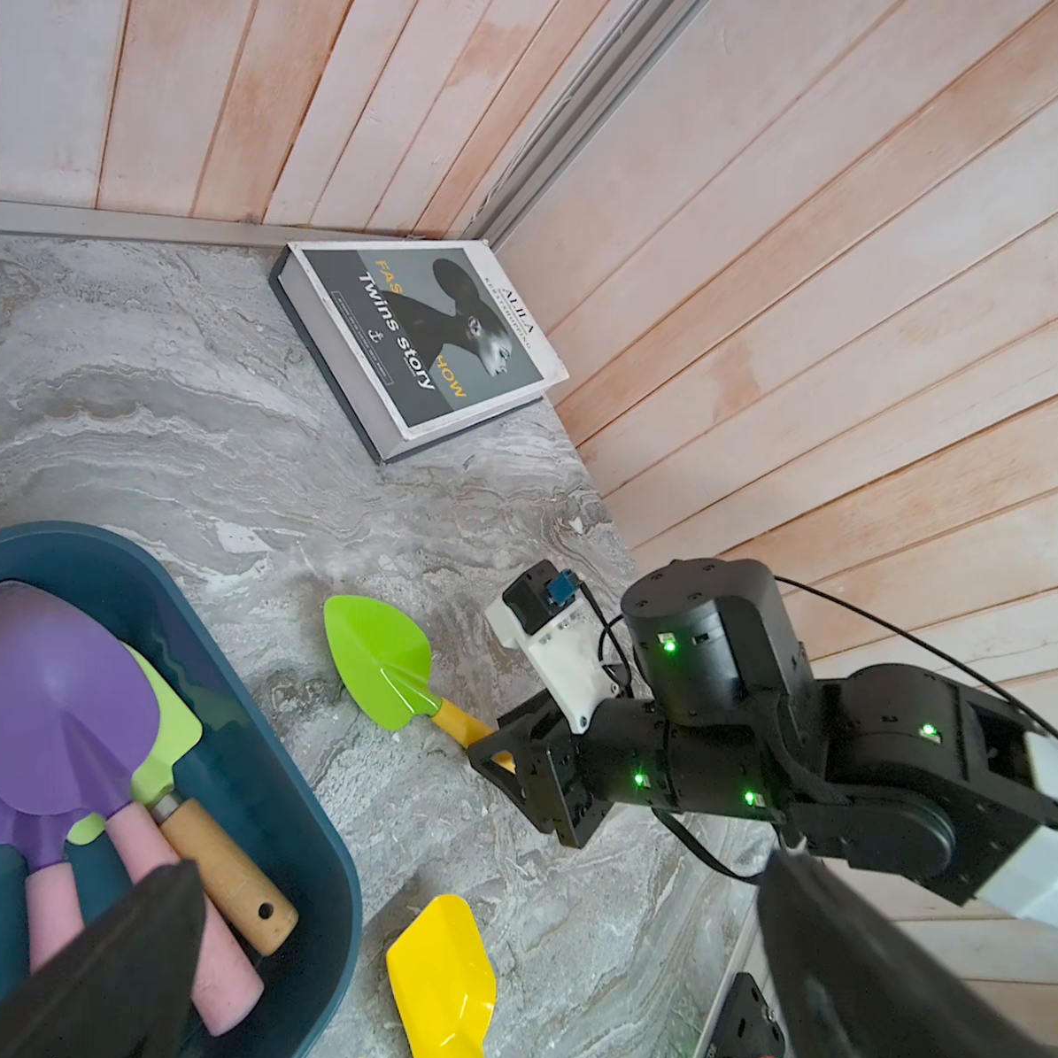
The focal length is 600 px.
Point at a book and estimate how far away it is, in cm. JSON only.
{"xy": [423, 337], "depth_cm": 51.4}
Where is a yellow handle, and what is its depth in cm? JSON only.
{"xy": [241, 891], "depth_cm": 28.9}
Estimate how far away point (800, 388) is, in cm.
58.4
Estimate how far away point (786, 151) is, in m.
0.540
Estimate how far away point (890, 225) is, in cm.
51.2
